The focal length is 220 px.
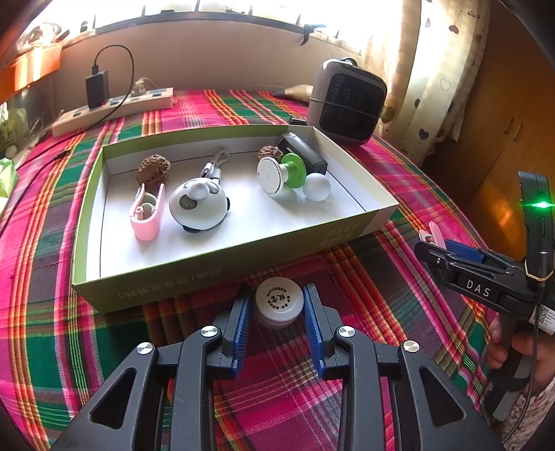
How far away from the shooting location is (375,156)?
0.338 metres

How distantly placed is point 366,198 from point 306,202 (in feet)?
0.211

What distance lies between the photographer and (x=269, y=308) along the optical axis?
106 mm

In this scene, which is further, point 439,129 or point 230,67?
point 439,129

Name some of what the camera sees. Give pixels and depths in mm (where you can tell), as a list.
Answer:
- walnut [154, 167]: 150 mm
- panda-shaped gadget [199, 206]: 142 mm
- green-and-white spool [280, 174]: 171 mm
- pink clip [147, 214]: 135 mm
- charger [97, 89]
- small white round jar [278, 306]: 107 mm

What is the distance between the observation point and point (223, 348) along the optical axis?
0.070 m

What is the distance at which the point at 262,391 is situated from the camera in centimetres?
8.9

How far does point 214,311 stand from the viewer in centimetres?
11.5

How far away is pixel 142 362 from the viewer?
0.054 meters

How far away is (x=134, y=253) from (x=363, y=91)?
1.122ft

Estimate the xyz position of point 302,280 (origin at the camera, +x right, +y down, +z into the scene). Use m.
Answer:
(0.017, 0.037, 0.143)

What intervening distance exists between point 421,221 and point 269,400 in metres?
0.262

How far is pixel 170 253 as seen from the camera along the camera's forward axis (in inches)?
5.14

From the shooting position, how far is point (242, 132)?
21.2 centimetres

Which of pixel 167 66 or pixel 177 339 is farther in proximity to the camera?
pixel 167 66

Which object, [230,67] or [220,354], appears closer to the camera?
[220,354]

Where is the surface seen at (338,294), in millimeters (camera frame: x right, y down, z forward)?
(43, 48, 141)

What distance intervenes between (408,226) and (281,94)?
429 millimetres
